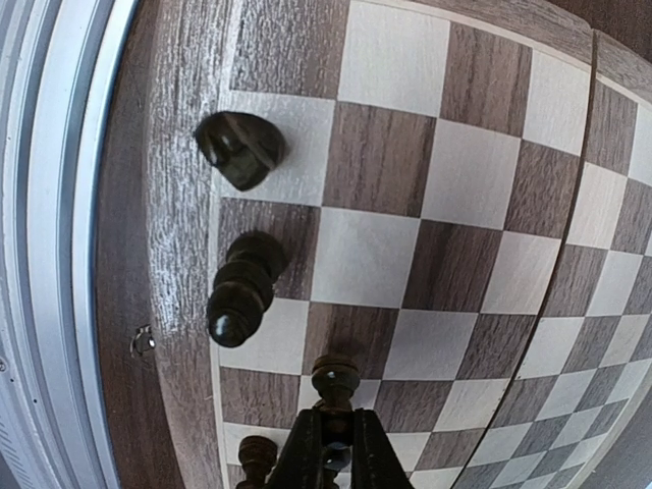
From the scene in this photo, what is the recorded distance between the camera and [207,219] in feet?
0.32

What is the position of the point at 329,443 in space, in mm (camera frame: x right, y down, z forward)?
(-1, 57, 86)

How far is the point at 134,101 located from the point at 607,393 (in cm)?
27.1

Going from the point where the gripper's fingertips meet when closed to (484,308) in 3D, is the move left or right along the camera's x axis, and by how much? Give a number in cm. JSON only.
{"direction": "right", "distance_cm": 5.2}

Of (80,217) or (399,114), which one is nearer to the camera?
(399,114)

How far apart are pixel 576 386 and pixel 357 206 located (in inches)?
5.75

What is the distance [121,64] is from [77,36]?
0.03 metres

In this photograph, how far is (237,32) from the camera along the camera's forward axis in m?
0.08

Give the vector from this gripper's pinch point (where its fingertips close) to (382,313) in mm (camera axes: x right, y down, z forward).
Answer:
(15, -31, 18)

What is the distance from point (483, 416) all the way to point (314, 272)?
0.10m

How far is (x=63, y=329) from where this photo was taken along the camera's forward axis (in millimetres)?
133

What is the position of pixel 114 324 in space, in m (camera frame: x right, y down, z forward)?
(-0.099, 0.038, 0.134)

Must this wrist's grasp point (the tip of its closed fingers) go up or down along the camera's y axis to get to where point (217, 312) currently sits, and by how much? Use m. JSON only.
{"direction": "up", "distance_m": 0.041}

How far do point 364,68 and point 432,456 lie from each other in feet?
0.53

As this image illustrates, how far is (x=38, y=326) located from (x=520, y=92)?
9.21 inches

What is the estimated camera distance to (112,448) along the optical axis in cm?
16.1

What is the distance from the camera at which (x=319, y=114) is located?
0.09 m

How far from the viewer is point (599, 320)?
12.0 cm

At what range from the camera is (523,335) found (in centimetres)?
11.8

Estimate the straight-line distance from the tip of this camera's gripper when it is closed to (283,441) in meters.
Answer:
0.05

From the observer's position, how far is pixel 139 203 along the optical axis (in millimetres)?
118

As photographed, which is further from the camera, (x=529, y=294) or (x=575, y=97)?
(x=529, y=294)

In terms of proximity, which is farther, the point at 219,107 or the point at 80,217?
the point at 80,217

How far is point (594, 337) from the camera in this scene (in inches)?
4.86

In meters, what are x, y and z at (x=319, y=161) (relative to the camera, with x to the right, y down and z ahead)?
(-0.003, -0.022, 0.095)
